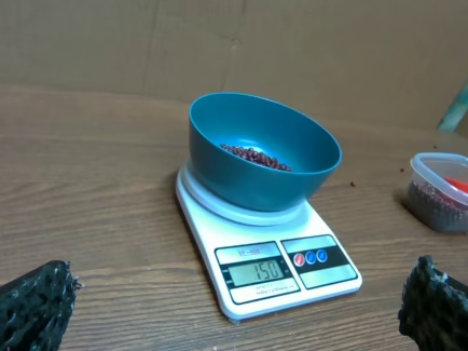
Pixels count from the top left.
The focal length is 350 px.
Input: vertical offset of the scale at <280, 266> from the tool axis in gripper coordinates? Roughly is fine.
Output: down by 17 cm
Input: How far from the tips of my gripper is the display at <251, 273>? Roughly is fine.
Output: 23 cm
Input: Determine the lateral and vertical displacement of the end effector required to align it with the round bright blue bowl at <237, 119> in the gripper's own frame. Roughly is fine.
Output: left by 1 cm and down by 8 cm
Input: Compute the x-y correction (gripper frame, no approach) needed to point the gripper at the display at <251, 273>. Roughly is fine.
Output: right by 1 cm and down by 16 cm
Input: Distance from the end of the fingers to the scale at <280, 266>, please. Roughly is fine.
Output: 25 cm
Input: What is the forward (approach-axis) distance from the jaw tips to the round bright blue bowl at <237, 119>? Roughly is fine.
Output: 35 cm
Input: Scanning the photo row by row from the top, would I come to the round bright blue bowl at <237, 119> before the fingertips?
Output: yes
